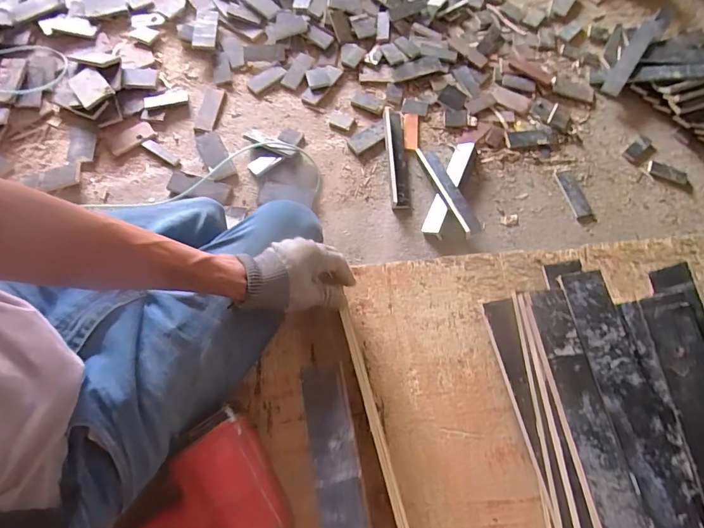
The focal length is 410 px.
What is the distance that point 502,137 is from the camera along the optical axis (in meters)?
1.56

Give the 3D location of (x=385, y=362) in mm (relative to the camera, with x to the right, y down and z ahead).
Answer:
(46, 133, 560)

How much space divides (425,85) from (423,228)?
2.099 feet

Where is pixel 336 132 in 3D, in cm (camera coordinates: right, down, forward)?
(-5.8, -49.5, 155.2)

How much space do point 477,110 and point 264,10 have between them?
37.37 inches

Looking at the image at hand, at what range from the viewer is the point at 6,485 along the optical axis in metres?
0.33

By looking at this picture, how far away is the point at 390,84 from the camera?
1.64 m

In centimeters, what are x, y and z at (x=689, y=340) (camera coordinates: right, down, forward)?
(38.9, 8.9, 47.7)

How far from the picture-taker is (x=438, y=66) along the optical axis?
1677 millimetres

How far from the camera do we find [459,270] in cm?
62.0

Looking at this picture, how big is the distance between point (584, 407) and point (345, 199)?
3.538ft

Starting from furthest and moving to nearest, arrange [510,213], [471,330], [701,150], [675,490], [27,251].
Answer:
[701,150] → [510,213] → [471,330] → [675,490] → [27,251]

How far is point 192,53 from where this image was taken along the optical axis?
5.379ft

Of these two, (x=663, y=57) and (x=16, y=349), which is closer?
(x=16, y=349)

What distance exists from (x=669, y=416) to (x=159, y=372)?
0.57 metres

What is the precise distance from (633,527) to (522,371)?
7.18 inches

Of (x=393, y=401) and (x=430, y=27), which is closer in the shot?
(x=393, y=401)

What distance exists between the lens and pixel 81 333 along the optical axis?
17.49 inches

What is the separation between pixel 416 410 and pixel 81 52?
1.86 meters

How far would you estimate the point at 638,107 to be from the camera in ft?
5.44

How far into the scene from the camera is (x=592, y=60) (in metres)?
1.77

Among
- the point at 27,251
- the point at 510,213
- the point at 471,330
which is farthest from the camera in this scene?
the point at 510,213
